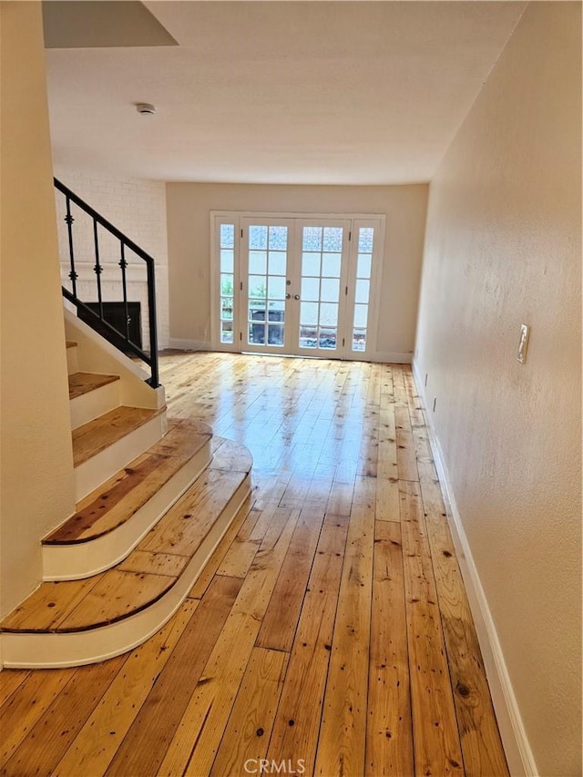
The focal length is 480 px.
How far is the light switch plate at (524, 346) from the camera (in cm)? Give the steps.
Edge pixels: (526, 324), (520, 363)
True span ≈ 12.7 cm
Span in pixels = sqrt((526 - 520)^2 + (363 - 324)^2) = 39 px
Distance from the camera = focal length * true span / span in pixels = 480 * 12.7 / 39 = 156.3 cm
